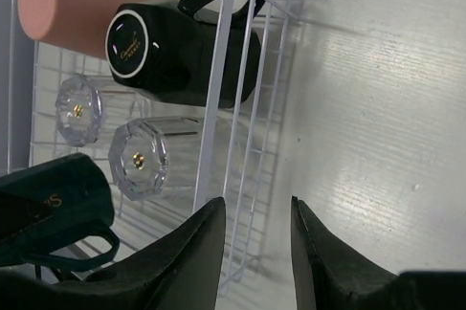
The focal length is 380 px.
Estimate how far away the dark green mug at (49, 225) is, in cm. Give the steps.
Physical span ≈ 9.5 cm
Endpoints: (48, 266), (53, 160)
Span in the image = √((53 - 48)² + (266 - 160)²) = 106 px
Depth = focal length × physical span / span in the image = 380 × 9.5 / 106 = 34.1 cm
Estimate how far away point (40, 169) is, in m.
0.333
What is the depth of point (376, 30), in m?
0.297
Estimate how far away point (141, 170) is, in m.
0.303
